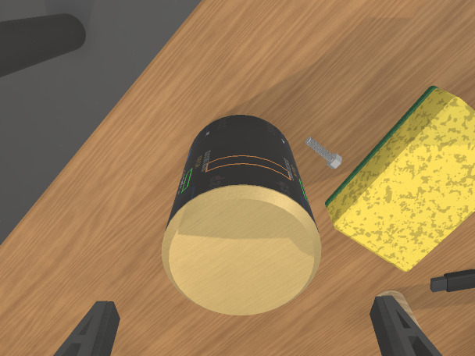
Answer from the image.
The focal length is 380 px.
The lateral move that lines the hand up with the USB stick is 0.177 meters to the right.
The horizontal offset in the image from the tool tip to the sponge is 0.114 meters to the right.
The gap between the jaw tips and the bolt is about 0.152 meters.
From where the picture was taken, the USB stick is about 0.315 meters away.
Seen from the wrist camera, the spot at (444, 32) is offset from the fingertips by 0.127 meters to the right.
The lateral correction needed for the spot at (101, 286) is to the left.
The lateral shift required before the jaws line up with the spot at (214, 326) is 0.028 meters to the left.
